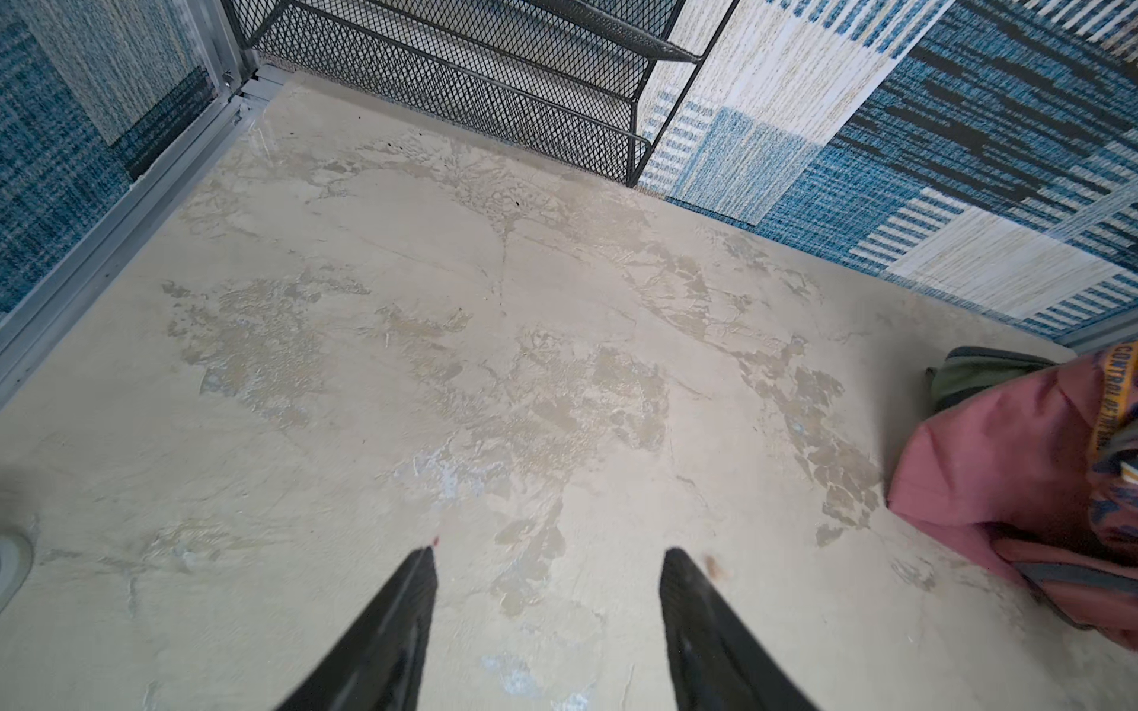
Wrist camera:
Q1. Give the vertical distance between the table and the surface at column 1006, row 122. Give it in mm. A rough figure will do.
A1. 178

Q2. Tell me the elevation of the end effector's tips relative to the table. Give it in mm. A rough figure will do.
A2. 188

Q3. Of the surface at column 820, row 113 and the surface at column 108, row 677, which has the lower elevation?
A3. surface at column 108, row 677

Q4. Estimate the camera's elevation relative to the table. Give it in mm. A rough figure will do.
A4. 292

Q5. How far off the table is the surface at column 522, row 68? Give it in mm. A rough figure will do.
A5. 79

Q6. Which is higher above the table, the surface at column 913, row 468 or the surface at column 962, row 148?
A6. surface at column 962, row 148

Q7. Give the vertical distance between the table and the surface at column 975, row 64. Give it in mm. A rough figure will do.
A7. 204

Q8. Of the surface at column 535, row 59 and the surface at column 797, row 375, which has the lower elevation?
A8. surface at column 797, row 375

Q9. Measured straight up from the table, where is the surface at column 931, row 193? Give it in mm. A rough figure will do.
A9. 98

